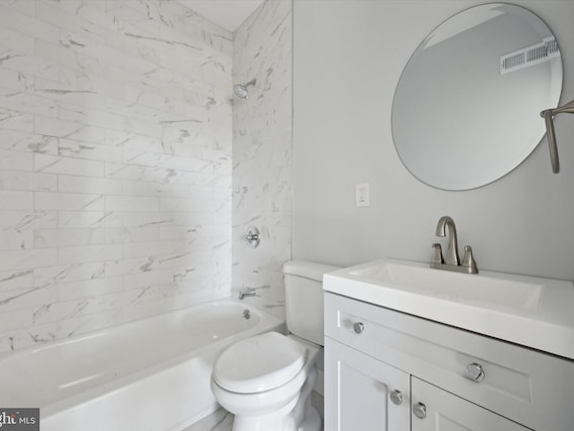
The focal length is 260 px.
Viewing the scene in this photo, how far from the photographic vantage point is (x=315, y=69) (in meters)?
1.61

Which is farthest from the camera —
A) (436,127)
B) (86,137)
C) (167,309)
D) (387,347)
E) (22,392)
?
(167,309)

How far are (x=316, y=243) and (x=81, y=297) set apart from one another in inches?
59.6

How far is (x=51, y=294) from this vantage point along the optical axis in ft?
5.08

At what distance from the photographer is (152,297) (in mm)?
1912

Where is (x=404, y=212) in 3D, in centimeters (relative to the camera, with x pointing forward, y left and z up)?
(121, -56, 1)

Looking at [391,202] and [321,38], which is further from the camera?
[321,38]

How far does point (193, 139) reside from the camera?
2.12 metres

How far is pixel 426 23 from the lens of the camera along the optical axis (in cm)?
113

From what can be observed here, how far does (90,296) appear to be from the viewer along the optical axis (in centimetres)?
167

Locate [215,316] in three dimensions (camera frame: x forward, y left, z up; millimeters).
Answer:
(2124, 586, -829)

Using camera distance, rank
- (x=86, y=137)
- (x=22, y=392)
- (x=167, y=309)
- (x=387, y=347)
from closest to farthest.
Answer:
1. (x=387, y=347)
2. (x=22, y=392)
3. (x=86, y=137)
4. (x=167, y=309)

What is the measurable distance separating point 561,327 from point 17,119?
2.35 metres

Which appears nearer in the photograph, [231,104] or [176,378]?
[176,378]

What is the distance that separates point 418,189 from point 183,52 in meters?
2.05

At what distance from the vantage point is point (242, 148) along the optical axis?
221 cm

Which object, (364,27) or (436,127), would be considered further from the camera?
(364,27)

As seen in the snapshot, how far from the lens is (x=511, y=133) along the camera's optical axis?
91 centimetres

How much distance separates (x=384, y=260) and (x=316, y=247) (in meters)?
0.52

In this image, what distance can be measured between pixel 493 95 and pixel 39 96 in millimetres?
2280

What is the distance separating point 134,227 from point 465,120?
2040 millimetres

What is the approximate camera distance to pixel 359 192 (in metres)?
1.39

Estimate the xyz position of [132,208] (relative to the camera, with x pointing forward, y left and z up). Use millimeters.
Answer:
(1840, 1089, 51)
